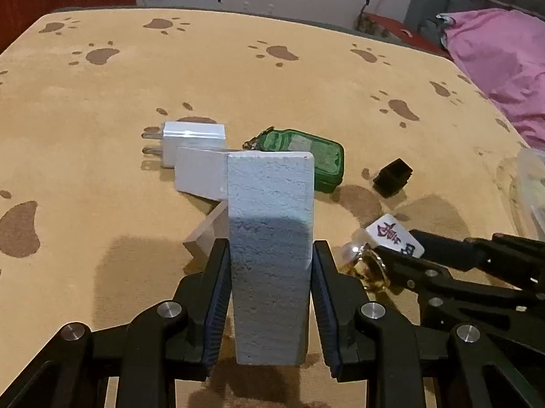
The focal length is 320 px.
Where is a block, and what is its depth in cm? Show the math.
Position in the image: (269, 186)
Opposite edges: (231, 257), (311, 257)
Span in pixels = 311 − 231 = 80 px
True span ≈ 2.8 cm
Depth = focal length × true span ÷ span in pixels = 320 × 2.8 ÷ 80 = 11.2 cm
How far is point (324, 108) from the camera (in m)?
0.32
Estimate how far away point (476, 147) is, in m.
0.35
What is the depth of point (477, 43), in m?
1.26
